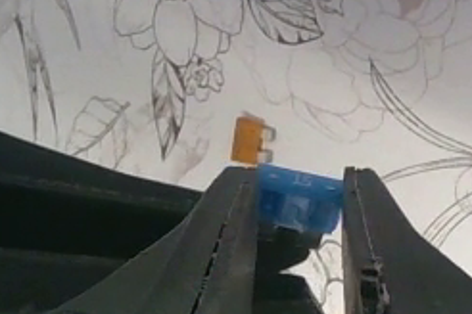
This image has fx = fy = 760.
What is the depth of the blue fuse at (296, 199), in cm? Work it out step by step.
Physical size ≈ 1.1 cm
Edges: (290, 228), (303, 172)
Size in the image = √((303 - 290)² + (228 - 172)²) = 57 px
Distance from the camera = focal length · physical size / size in the image = 760 · 1.1 / 57 = 14.7 cm
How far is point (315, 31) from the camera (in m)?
0.304
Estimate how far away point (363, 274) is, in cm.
9.2
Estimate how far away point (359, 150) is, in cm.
29.0
